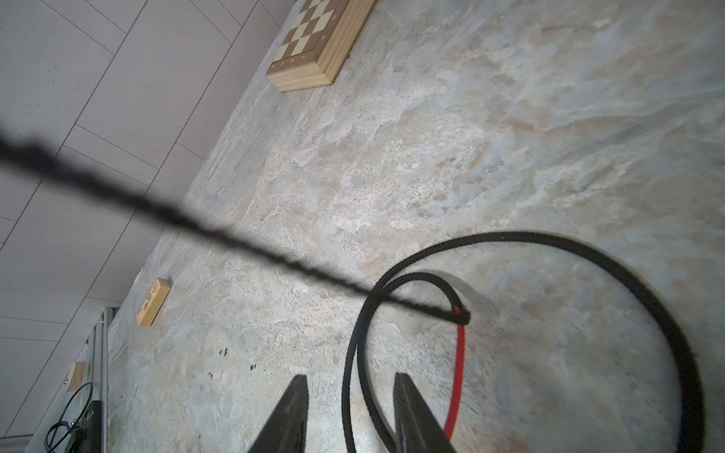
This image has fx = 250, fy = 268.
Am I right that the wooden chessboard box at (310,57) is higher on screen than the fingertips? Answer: Yes.
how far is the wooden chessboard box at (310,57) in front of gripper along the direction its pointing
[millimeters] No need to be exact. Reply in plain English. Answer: Around 282 mm to go.
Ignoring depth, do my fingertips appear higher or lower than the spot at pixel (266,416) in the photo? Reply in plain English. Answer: In the photo, the fingertips appear higher than the spot at pixel (266,416).
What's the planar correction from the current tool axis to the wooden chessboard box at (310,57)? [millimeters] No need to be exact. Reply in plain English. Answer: In the gripper frame, pointing the fingers straight at the wooden chessboard box at (310,57) calls for a shift of 39 mm to the left and 134 mm up.
